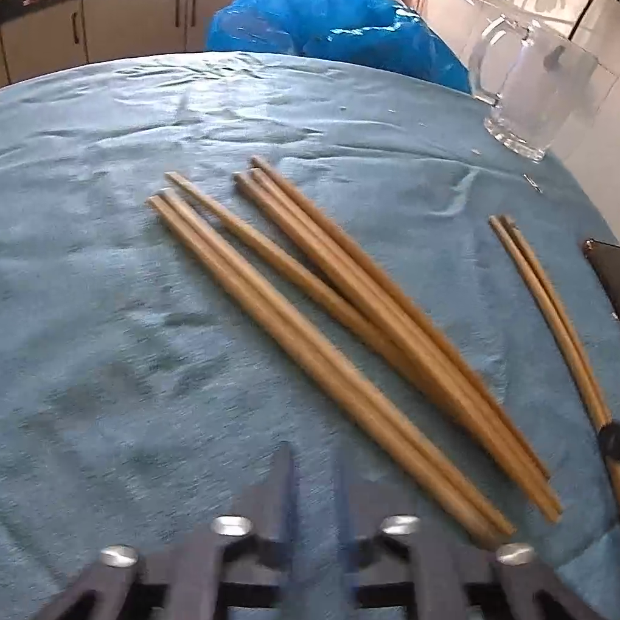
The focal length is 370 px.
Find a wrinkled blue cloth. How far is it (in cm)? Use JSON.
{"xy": [68, 392], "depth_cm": 12.5}
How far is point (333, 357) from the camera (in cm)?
14.8
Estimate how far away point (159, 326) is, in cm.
14.6
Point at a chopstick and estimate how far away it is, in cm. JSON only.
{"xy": [267, 307], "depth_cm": 15.4}
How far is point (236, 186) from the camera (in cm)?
19.4
